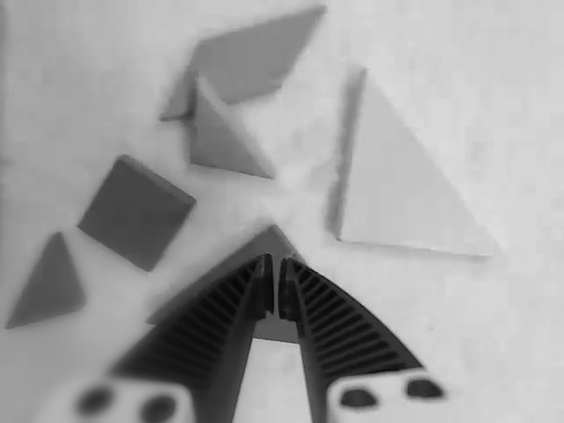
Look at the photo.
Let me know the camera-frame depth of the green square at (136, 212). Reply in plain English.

15.8 cm or so.

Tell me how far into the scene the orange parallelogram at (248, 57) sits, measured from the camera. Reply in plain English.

I'd estimate 15.5 cm.

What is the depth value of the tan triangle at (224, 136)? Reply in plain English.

Somewhere near 15.5 cm.

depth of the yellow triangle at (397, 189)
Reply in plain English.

I'd estimate 15.5 cm.

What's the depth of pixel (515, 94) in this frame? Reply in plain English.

I'd say 15.8 cm.

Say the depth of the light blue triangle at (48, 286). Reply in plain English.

Maybe 16.9 cm.

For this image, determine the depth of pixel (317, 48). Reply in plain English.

It's about 15.5 cm away.

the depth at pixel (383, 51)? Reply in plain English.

Roughly 15.5 cm.

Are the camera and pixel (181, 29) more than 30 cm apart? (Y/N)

N

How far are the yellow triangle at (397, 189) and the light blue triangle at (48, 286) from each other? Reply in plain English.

About 14.8 cm, straight-line.

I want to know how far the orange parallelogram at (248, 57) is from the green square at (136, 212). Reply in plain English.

About 7.5 cm, straight-line.

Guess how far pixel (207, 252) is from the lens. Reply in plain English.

Somewhere near 17.1 cm.

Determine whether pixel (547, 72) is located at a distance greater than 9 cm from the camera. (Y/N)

Y

